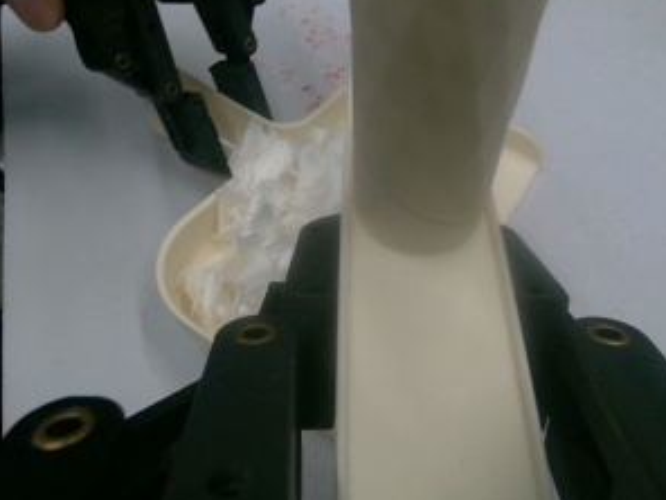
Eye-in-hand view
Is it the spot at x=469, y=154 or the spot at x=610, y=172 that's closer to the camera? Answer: spot at x=469, y=154
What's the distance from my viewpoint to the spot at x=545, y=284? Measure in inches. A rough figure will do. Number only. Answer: 3
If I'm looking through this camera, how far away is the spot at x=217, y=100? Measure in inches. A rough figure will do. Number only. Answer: 9
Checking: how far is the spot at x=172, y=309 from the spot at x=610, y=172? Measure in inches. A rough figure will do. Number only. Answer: 9
